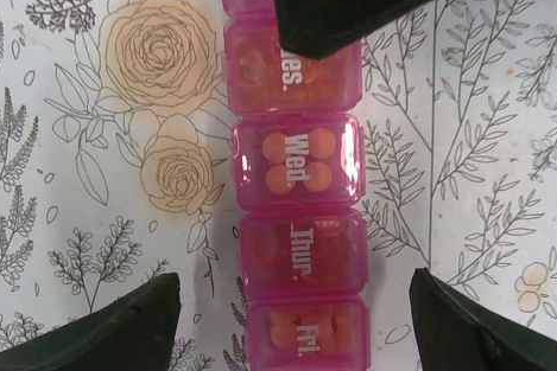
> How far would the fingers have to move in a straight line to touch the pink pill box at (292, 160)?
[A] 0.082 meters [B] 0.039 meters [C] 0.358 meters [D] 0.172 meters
[B]
